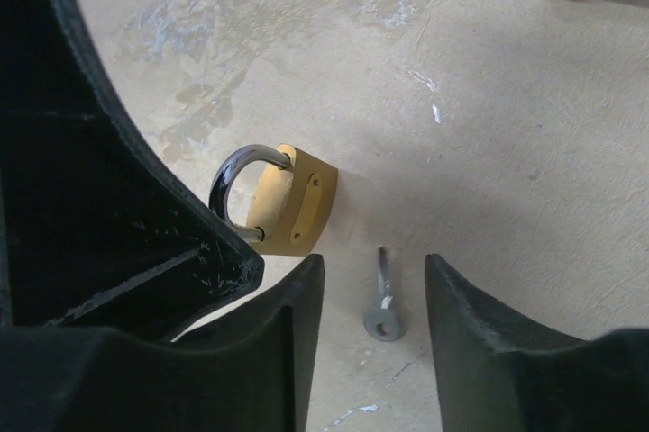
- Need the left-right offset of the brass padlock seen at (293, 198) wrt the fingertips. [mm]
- 35 millimetres to the left
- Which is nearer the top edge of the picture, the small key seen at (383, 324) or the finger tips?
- the finger tips
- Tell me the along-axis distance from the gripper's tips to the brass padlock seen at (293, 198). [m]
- 0.031 metres
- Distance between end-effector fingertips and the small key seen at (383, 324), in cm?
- 4.6 centimetres
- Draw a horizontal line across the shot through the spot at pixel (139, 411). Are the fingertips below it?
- no
